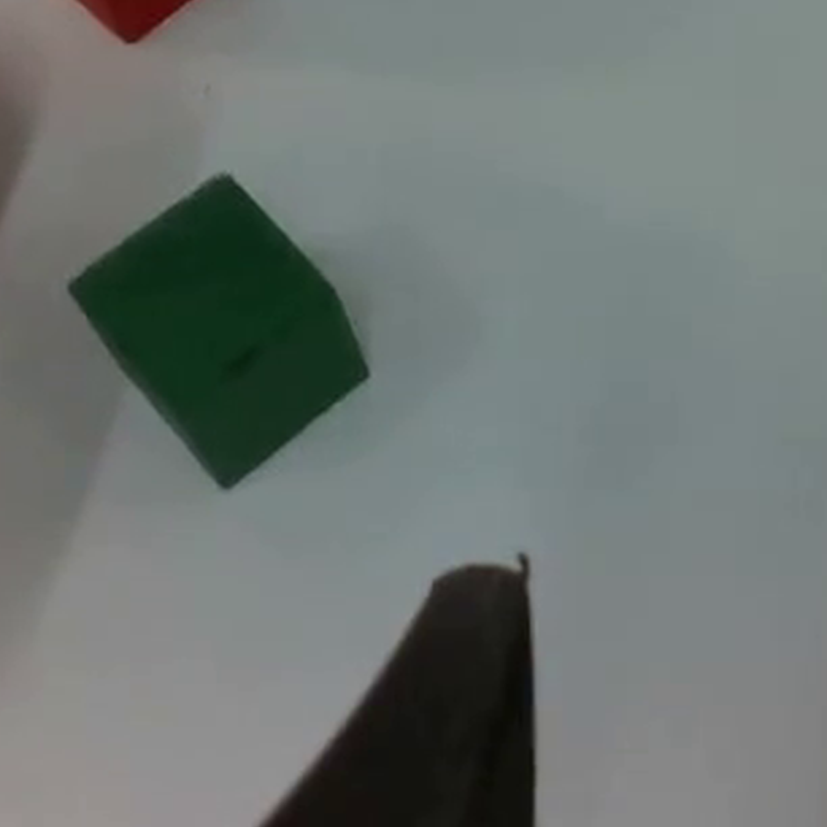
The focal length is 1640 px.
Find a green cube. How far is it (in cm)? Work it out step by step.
Location: (212, 309)
Edges: (146, 227), (304, 423)
Size in pixels = sqrt((304 - 146)^2 + (423 - 227)^2) = 252 px
Actual size ≈ 6.4 cm
Distance = focal length * actual size / size in pixels = 1640 * 6.4 / 252 = 41.7 cm
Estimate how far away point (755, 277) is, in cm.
45.4
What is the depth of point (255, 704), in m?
0.400
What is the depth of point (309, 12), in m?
0.507
